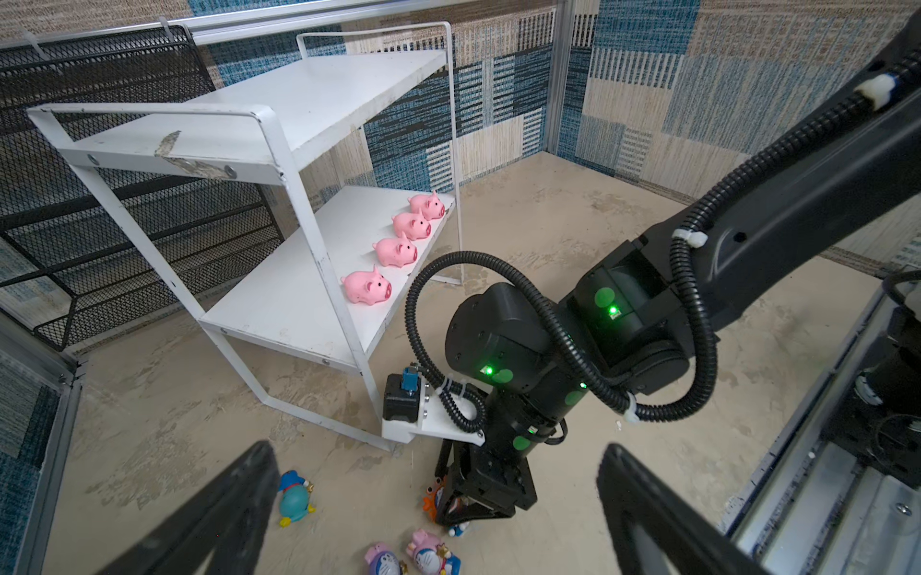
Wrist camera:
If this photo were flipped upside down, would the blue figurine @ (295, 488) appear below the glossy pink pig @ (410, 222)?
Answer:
No
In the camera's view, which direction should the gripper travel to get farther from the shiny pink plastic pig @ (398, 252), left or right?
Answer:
Right
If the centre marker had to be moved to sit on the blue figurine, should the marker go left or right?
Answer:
Left
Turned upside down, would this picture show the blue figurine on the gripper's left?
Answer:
No
